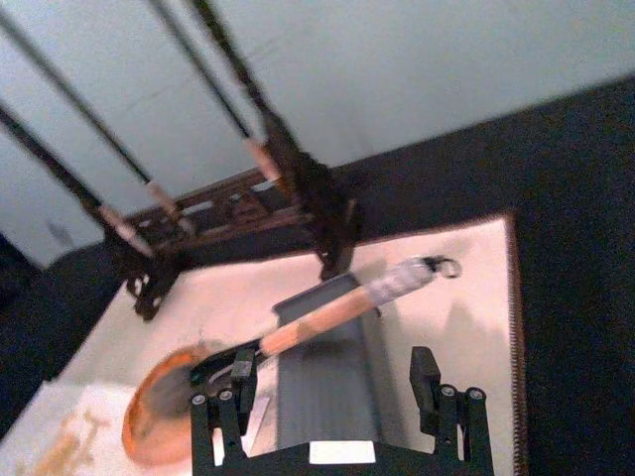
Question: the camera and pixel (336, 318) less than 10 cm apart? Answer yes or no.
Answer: no

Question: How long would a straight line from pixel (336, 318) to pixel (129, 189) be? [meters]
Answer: 0.562

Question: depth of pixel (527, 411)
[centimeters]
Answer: 19.5

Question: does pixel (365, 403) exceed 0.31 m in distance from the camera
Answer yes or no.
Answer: no

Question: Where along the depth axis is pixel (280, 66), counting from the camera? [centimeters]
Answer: 42.2

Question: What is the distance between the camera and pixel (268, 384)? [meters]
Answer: 0.292

